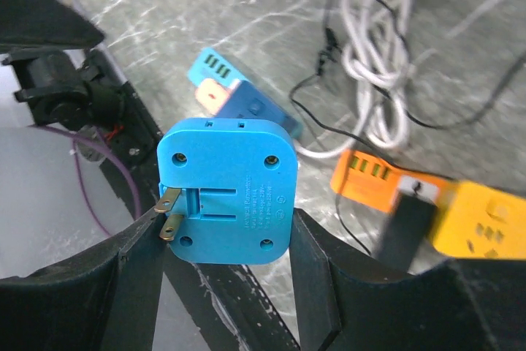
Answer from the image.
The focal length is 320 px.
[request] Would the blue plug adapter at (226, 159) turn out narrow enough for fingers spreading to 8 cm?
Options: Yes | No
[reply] Yes
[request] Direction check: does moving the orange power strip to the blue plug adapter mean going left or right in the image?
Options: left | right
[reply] left
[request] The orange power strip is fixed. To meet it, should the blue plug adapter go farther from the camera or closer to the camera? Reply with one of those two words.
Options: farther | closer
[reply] farther
